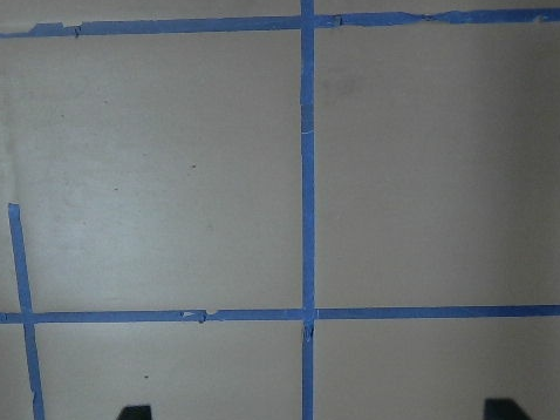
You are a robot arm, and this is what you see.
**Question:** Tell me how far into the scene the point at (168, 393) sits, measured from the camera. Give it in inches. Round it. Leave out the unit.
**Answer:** 19

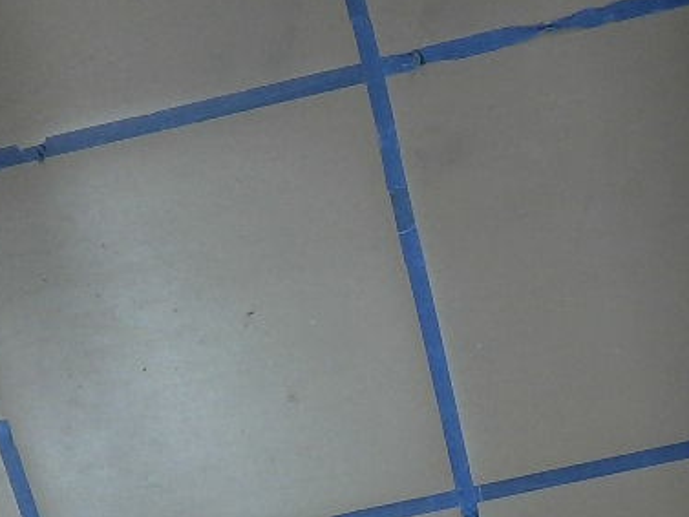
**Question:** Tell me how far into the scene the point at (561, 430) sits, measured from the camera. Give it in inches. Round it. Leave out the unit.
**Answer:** 18

